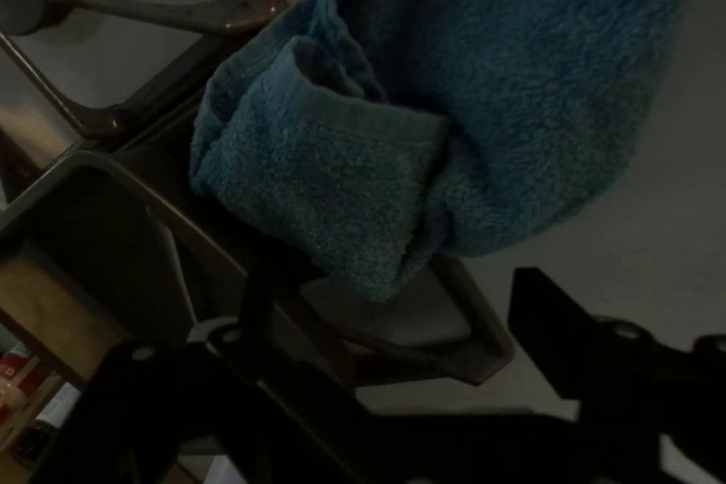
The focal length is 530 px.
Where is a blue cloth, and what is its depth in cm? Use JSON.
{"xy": [330, 160], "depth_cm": 21.0}
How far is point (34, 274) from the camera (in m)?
0.384
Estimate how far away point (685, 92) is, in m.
0.194
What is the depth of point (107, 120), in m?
0.302
